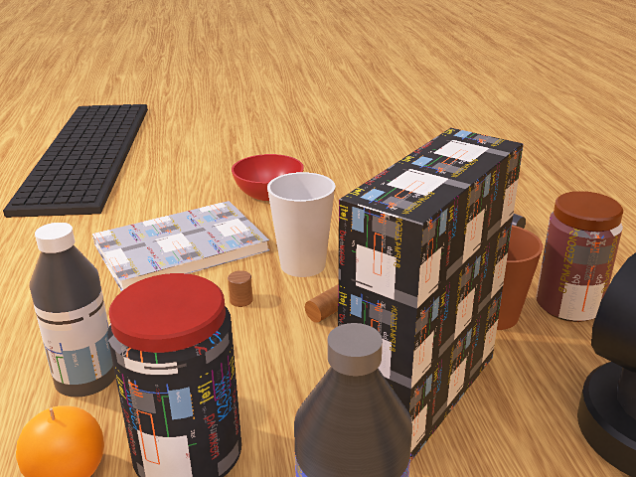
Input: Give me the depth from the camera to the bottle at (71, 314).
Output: 59.6 cm
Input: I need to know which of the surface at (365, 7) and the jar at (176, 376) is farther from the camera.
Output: the surface at (365, 7)
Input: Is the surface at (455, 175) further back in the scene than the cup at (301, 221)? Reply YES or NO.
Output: NO
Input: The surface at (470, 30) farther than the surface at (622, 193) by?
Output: 89.3 cm
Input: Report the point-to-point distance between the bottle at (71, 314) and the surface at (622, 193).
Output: 77.7 cm
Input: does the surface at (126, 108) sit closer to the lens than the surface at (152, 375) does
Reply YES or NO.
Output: NO
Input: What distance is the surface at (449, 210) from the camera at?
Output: 48.2 cm
